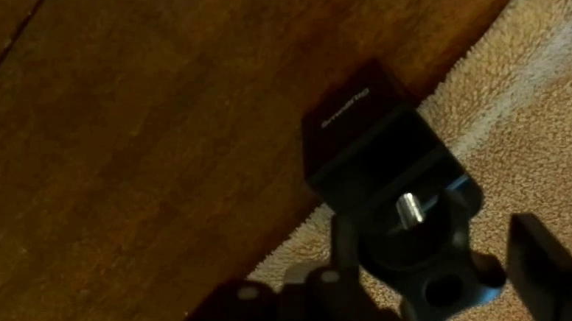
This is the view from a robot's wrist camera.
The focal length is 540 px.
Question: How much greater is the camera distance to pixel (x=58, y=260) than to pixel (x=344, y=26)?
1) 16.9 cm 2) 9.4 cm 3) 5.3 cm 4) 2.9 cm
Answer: 3)

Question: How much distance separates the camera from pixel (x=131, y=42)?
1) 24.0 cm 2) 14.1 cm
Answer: 1)

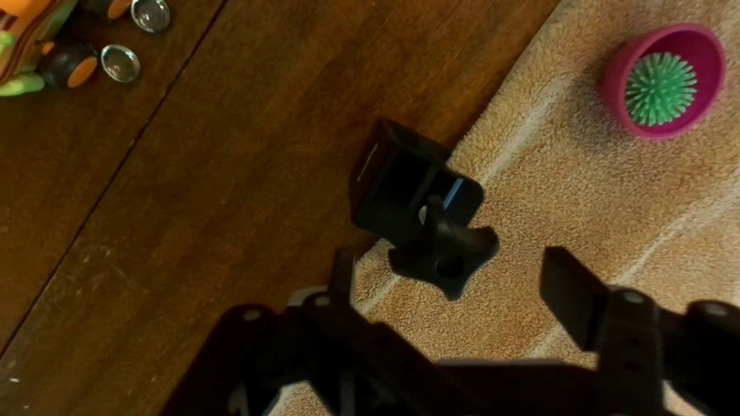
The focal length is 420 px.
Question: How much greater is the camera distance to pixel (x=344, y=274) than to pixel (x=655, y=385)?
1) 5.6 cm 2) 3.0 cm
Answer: 1)

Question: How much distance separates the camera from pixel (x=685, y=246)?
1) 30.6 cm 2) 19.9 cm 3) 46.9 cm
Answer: 1)

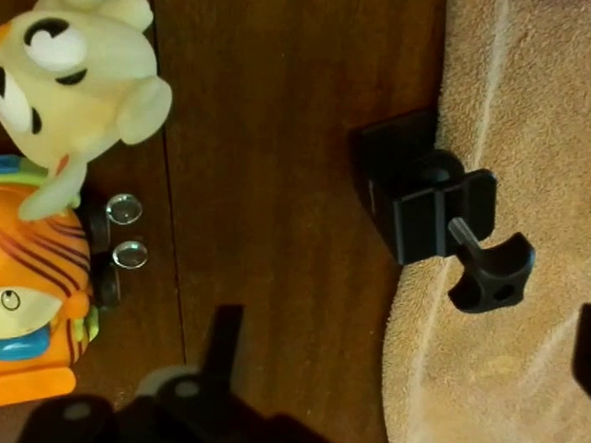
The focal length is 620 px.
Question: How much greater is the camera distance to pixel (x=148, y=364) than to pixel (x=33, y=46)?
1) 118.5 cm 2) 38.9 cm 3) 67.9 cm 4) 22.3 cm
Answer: 4)

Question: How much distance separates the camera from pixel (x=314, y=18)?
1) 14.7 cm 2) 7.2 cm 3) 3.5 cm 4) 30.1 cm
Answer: 4)

